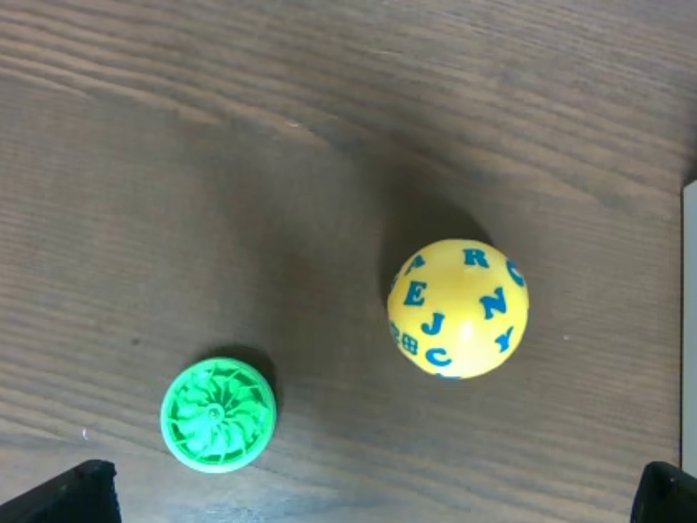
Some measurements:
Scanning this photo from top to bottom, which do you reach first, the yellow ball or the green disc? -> the yellow ball
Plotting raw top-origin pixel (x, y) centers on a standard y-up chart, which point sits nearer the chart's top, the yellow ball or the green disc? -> the green disc
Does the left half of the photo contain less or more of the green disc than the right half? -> more
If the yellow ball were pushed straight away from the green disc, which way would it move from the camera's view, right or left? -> right
